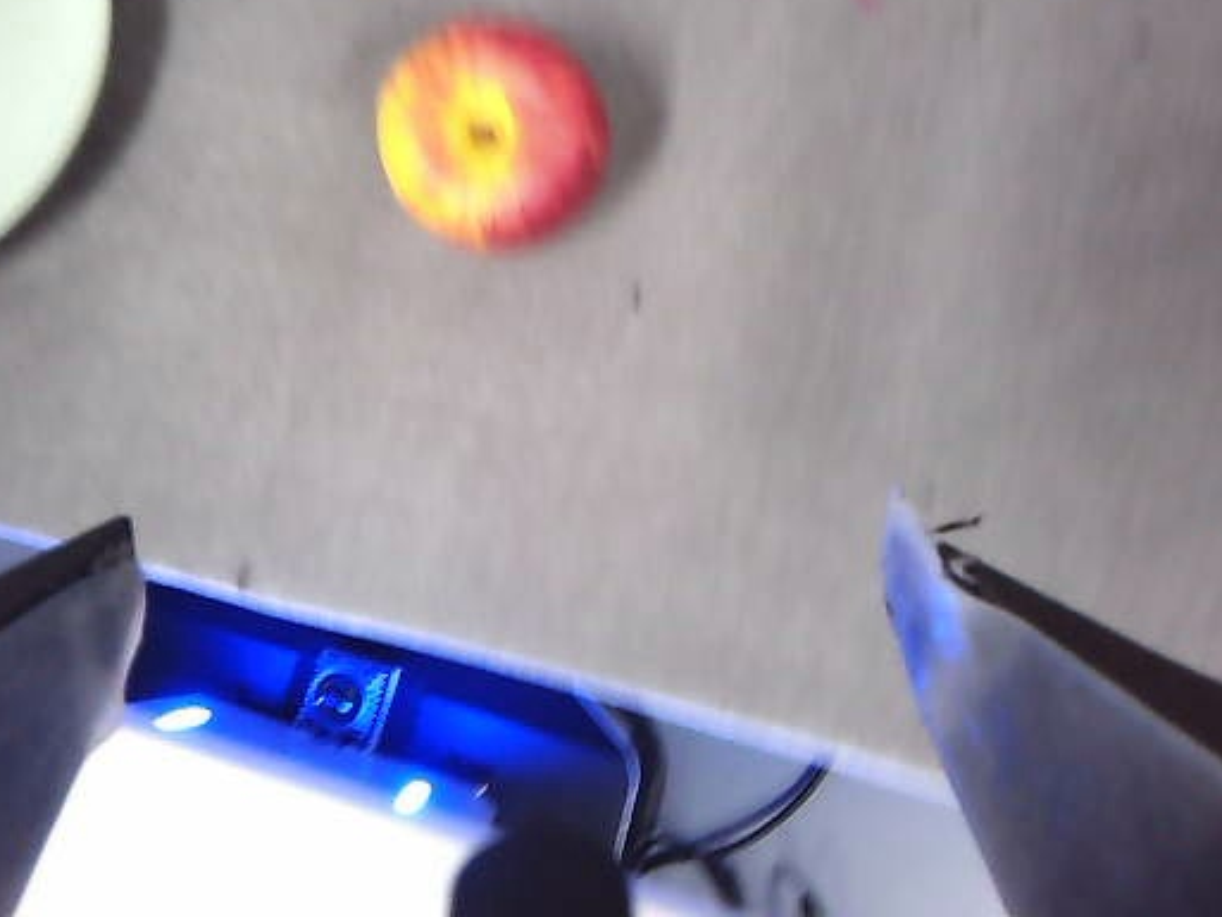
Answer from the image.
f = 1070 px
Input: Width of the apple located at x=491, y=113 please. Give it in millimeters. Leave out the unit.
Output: 67
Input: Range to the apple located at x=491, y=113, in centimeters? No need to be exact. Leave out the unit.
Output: 32
